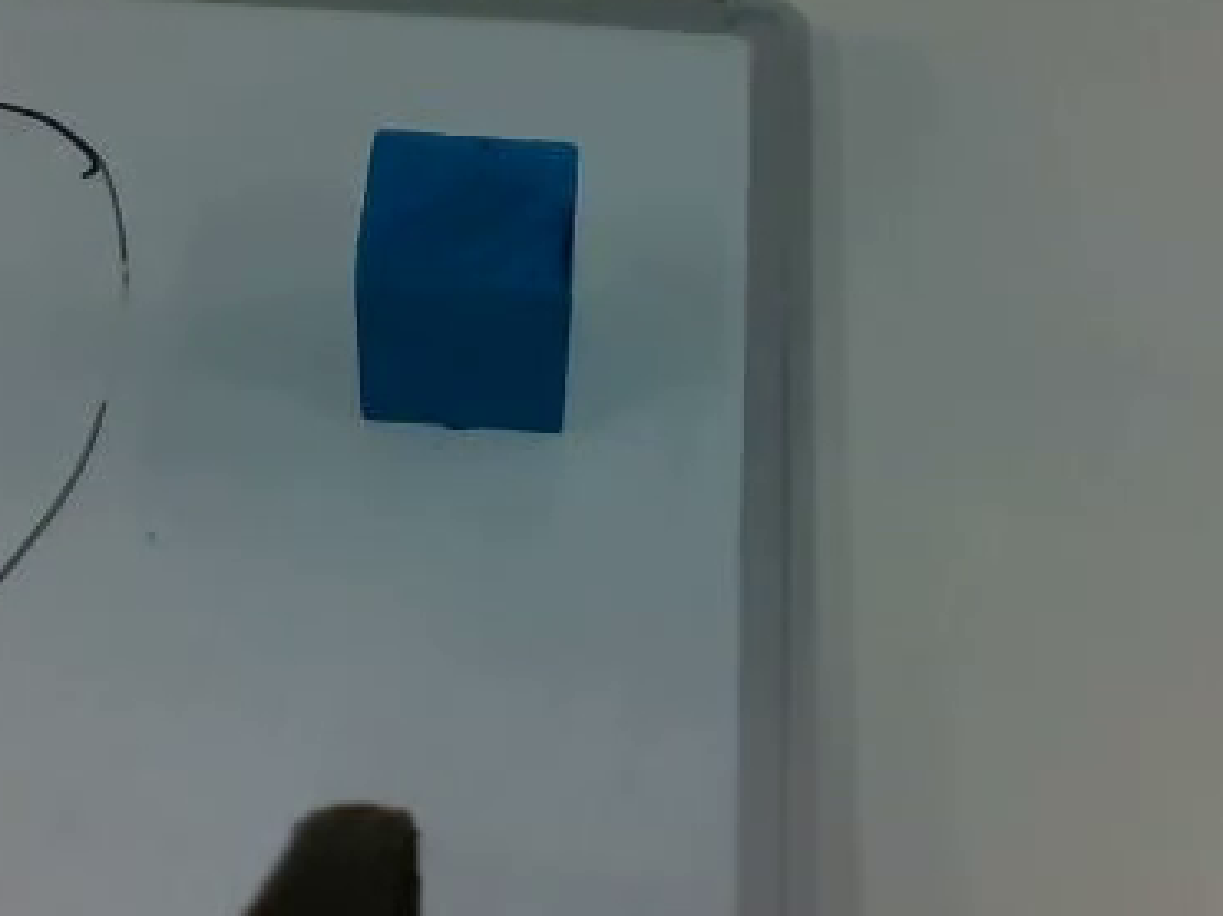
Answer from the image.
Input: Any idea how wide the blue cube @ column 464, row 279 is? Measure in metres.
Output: Around 0.05 m across.
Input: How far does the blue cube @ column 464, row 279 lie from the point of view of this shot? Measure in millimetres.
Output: Somewhere near 443 mm.
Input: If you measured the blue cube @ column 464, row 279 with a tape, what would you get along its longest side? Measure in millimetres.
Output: close to 68 mm
